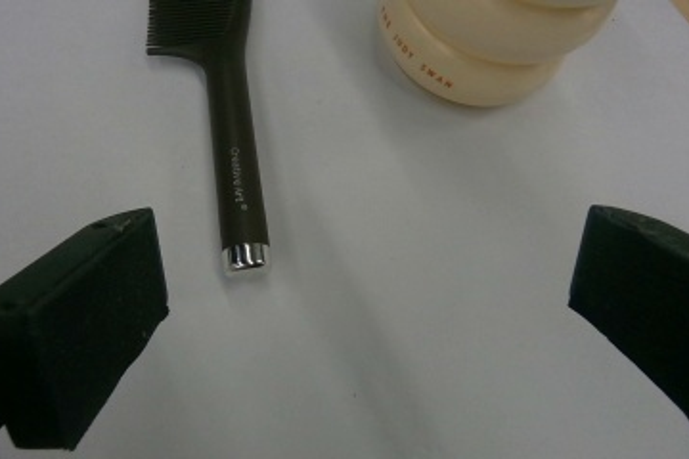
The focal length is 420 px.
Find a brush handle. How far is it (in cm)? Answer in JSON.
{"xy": [244, 230], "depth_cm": 16.0}
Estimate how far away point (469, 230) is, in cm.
20.0
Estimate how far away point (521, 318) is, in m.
0.191
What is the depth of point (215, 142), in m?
0.176
